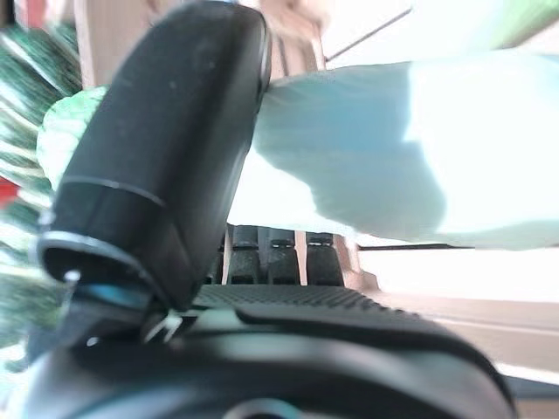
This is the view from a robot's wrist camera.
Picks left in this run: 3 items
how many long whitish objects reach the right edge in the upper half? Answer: One
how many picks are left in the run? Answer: 3 items
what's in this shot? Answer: A close-up of a black gripper by a long pale white object, with green leafy stuff on the left and light wooden surfaces behind.
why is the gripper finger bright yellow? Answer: It isn't, it's black.
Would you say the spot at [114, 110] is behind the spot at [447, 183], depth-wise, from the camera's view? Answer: no
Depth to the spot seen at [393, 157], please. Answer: Looks like 9.3cm.
